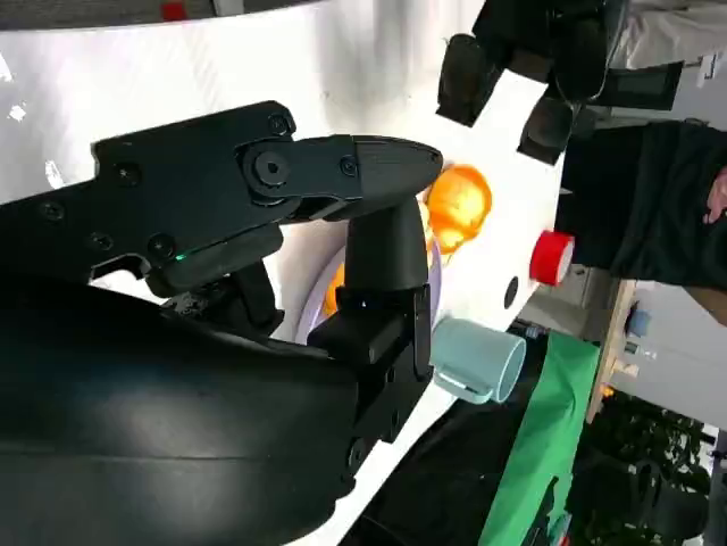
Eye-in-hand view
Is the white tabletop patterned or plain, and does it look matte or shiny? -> It's plain with no pattern, and it looks shiny with bright light reflections.
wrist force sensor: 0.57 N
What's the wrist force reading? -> 0.57 N
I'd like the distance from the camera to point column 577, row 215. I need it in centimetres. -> 116.2 centimeters
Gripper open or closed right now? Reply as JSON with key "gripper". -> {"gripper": "open"}
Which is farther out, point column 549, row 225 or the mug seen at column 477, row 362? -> Point column 549, row 225
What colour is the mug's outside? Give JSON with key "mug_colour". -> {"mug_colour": "light blue"}
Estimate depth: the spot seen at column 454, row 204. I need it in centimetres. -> 42.9 centimeters
